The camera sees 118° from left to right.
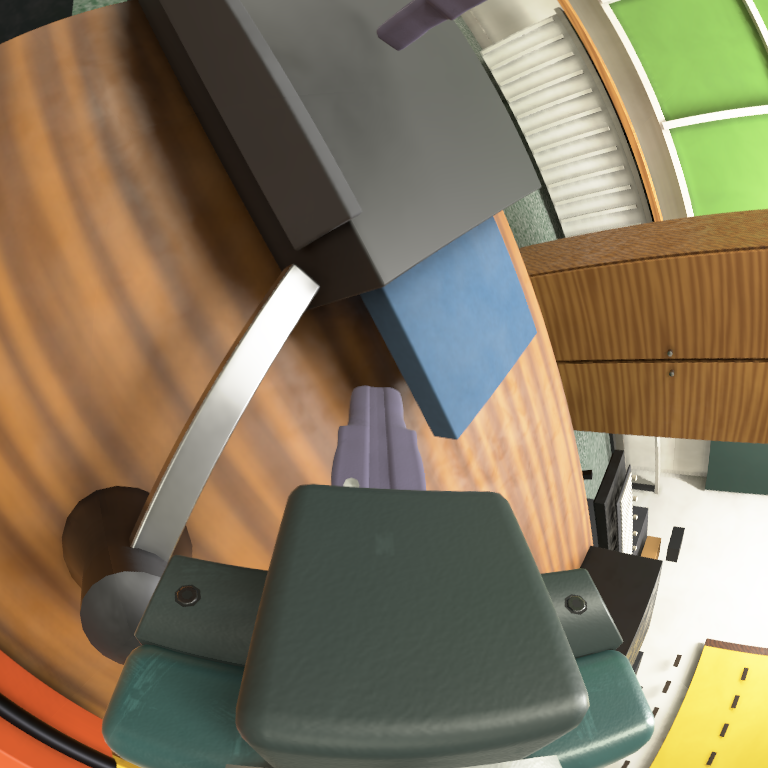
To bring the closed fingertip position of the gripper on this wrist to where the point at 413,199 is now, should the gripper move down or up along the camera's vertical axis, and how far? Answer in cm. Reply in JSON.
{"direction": "up", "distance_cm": 12.0}

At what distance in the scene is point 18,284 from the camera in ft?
0.443

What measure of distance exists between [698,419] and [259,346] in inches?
72.00

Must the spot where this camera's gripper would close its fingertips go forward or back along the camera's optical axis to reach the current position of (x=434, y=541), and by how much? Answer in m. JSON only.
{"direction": "back", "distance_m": 0.128}

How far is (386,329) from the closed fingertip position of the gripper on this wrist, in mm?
90

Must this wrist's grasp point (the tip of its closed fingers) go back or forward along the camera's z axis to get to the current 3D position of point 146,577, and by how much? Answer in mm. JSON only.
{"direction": "back", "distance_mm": 47}

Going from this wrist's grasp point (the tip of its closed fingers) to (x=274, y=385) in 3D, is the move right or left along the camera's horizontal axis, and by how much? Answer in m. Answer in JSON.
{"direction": "left", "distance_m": 0.071}

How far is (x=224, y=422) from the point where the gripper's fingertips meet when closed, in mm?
76

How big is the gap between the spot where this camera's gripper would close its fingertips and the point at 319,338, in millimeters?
118

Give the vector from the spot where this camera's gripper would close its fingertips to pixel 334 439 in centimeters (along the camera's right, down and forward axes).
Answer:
(-3.4, 3.3, 11.1)

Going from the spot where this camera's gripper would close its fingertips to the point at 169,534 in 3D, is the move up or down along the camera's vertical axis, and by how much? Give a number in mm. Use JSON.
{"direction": "down", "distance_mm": 65}

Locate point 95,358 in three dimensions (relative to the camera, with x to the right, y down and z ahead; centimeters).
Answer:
(-16.7, -1.5, 17.1)

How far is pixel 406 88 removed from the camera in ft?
0.663

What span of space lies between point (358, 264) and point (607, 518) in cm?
153.7

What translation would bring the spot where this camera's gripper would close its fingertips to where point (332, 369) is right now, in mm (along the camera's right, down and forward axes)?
(-35, -20, 109)

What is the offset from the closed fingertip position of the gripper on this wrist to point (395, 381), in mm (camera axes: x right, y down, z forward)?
(14, -11, 149)

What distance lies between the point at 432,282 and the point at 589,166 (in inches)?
95.60

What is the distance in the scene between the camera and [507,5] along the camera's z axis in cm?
156.1

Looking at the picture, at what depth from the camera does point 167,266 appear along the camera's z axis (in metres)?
0.197

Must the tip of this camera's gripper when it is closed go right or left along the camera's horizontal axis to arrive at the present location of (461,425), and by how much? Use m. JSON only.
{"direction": "right", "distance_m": 0.062}
